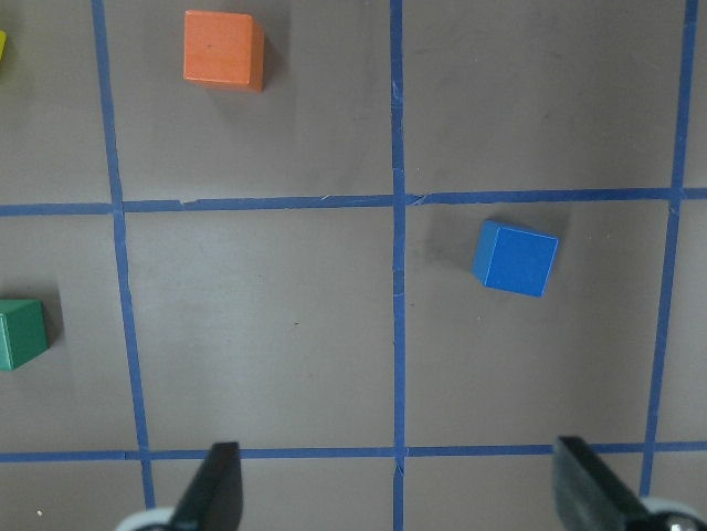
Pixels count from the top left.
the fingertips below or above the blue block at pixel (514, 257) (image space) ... Below.
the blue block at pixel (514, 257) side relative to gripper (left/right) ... Right.
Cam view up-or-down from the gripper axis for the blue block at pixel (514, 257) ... Up.
